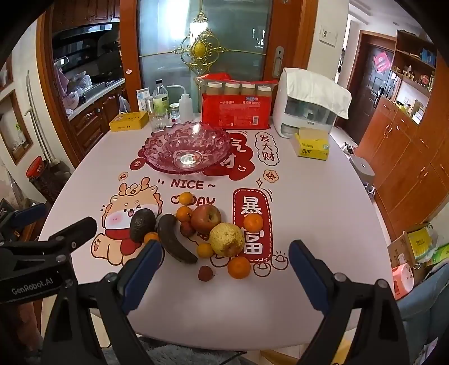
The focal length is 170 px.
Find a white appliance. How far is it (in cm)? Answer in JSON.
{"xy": [309, 99], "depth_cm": 49.0}
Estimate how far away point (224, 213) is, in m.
0.418
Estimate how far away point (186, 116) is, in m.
0.689
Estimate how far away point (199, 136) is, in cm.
57.6
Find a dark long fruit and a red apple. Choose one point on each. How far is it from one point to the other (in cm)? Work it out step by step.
Dark long fruit: pixel (165, 227), depth ≈ 33.8 cm
Red apple: pixel (206, 216), depth ≈ 35.0 cm
Gap in the image plane ≈ 8.9 cm
Depth gap = 35.0 − 33.8 = 1.2 cm
Straight-line distance = √(gap in the image plane² + depth gap²) = √(8.9² + 1.2²) = 9.0 cm
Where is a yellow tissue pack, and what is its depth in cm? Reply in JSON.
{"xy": [126, 121], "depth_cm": 63.3}
